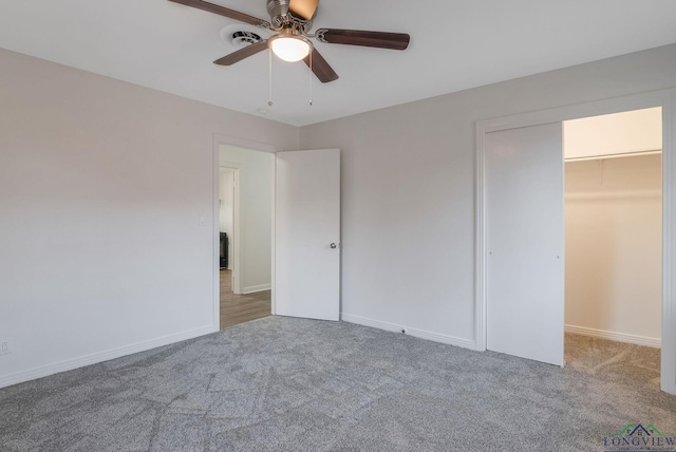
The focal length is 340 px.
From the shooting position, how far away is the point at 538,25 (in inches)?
86.8

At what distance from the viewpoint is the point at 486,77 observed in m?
3.01

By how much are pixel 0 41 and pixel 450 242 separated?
3.97m

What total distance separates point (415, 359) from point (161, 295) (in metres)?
2.53

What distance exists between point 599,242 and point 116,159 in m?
4.87

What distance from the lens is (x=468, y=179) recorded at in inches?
130

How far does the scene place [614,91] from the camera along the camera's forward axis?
2613mm

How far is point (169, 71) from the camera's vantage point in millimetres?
2885

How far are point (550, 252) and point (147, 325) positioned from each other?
12.3 feet

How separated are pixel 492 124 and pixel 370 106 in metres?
1.33

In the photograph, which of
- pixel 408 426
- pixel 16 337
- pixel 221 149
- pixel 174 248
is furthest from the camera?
pixel 221 149

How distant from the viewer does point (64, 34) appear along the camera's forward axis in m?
2.31

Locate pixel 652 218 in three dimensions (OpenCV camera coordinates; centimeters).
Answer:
(308, -8, 331)

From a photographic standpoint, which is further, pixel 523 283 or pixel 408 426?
pixel 523 283

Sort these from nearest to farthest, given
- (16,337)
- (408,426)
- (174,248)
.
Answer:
1. (408,426)
2. (16,337)
3. (174,248)

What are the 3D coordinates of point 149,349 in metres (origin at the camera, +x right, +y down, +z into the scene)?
(-1.81, 1.18, 3.25)

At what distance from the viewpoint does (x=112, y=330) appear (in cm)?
304

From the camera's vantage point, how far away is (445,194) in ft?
11.3

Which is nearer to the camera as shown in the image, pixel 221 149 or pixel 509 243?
pixel 509 243

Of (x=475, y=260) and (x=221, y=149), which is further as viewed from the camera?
(x=221, y=149)

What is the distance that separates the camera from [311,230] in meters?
4.33

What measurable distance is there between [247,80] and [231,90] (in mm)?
316

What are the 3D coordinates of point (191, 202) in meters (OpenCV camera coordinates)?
(-1.55, -0.25, 3.56)
